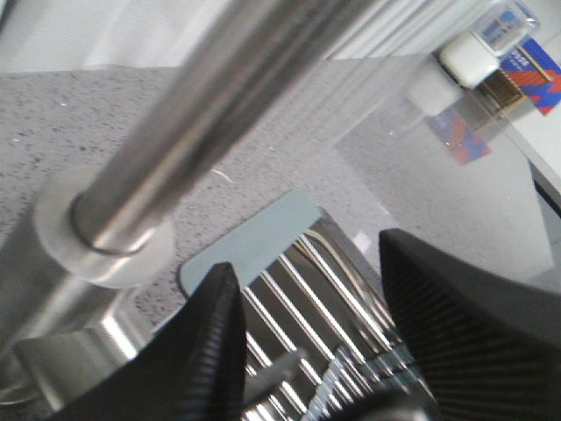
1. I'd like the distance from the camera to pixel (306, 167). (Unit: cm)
46.2 cm
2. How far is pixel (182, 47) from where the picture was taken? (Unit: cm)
38.6 cm
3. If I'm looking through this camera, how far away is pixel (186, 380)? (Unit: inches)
2.6 in
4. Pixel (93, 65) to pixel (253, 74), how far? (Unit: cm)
29.9 cm
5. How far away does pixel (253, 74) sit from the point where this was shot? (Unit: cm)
9.1 cm
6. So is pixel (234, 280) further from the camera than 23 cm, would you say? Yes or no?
no
